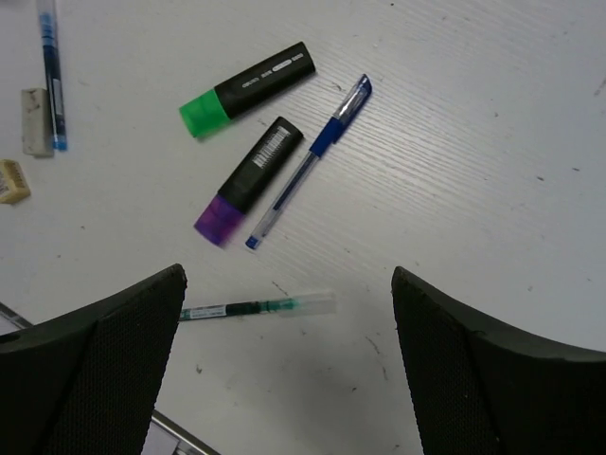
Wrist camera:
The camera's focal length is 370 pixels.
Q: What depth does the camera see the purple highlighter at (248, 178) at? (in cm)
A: Depth: 26.8 cm.
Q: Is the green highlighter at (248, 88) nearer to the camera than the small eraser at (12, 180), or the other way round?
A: The green highlighter is closer to the camera.
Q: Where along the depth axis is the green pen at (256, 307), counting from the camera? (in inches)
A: The camera is 11.0 in from the green pen at (256, 307).
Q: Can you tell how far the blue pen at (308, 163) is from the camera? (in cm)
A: About 27.2 cm.
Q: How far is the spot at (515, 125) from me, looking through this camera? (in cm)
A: About 24.8 cm from the camera.
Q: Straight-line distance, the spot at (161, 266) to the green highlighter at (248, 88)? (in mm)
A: Best guess: 155 mm.
